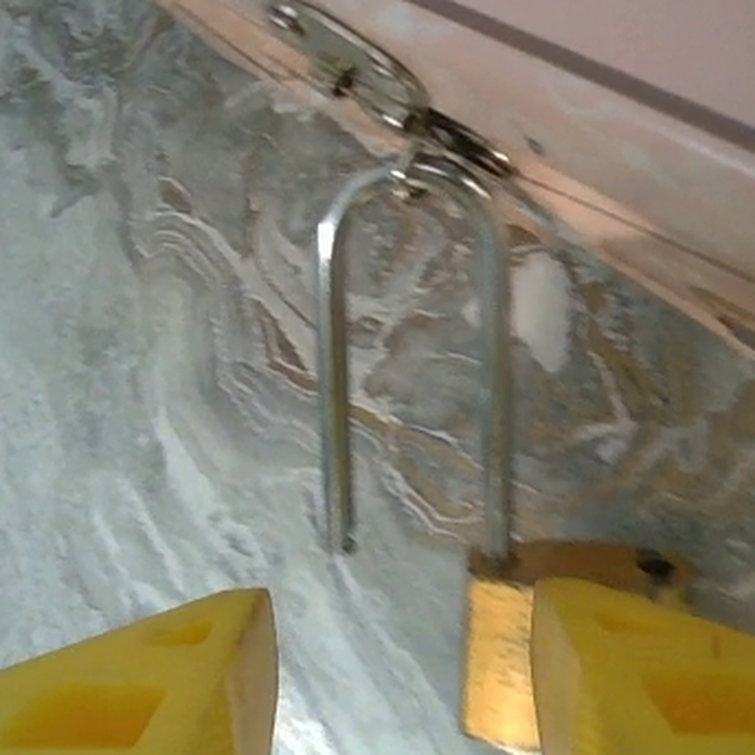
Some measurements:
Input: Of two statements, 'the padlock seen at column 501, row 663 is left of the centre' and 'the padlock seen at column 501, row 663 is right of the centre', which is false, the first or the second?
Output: the first
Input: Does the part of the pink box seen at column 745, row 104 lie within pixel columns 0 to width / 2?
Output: no
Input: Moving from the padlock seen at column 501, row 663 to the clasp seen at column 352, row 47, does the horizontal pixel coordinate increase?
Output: no
